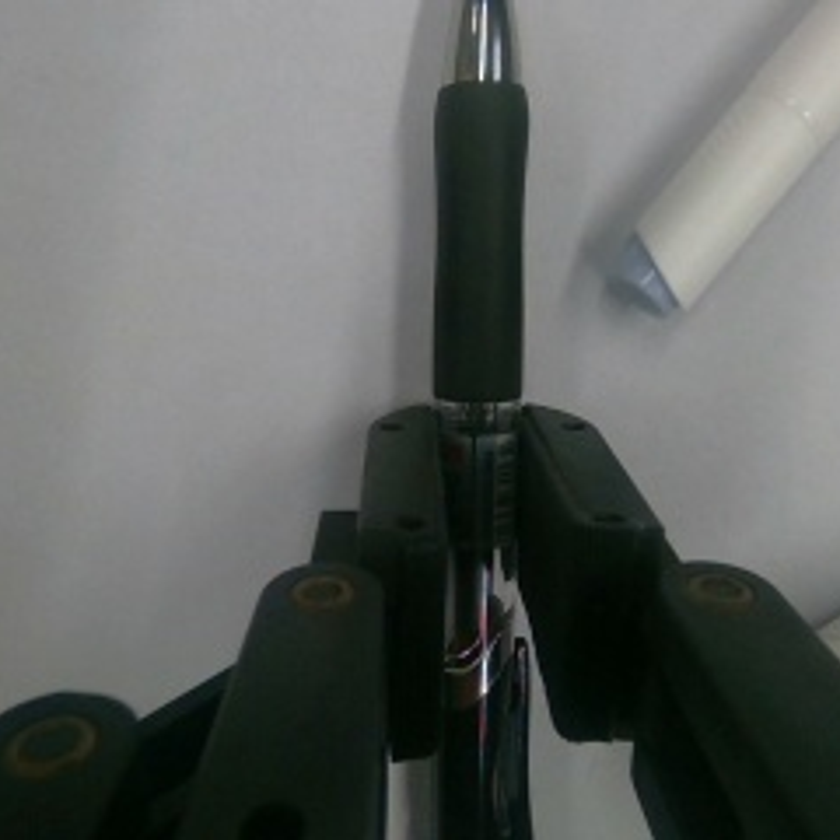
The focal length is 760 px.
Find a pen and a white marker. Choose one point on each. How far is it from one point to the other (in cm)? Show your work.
Pen: pixel (481, 99), depth ≈ 7.8 cm
White marker: pixel (834, 57), depth ≈ 9.4 cm
Difference across the image ≈ 4.7 cm
Depth difference = 9.4 - 7.8 = 1.6 cm
Total distance = √(difference across the image² + depth difference²) = √(4.7² + 1.6²) = 5.0 cm
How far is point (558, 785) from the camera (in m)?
0.116
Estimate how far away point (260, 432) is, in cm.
10.5
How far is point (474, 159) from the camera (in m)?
0.078
